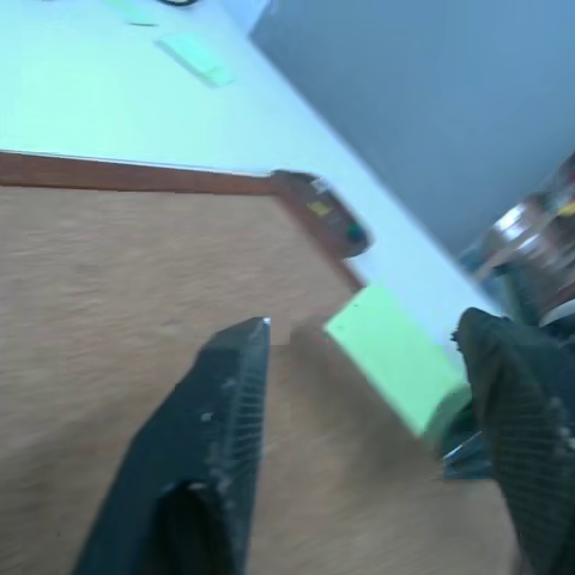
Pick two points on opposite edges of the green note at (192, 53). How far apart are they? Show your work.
Physical span ≈ 7.3 cm
Edge pixels: (171, 34), (227, 83)
Span in the image = √((227 − 171)² + (83 − 34)²) = 74 px
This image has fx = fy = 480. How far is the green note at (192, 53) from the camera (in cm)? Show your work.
Distance = focal length × physical span ÷ span in the image = 480 × 7.3 ÷ 74 = 47.4 cm
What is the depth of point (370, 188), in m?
0.602
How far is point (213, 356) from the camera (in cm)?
7.9
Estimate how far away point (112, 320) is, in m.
0.172
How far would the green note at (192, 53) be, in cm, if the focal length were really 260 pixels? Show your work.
Distance = focal length × physical span ÷ span in the image = 260 × 7.3 ÷ 74 = 25.6 cm
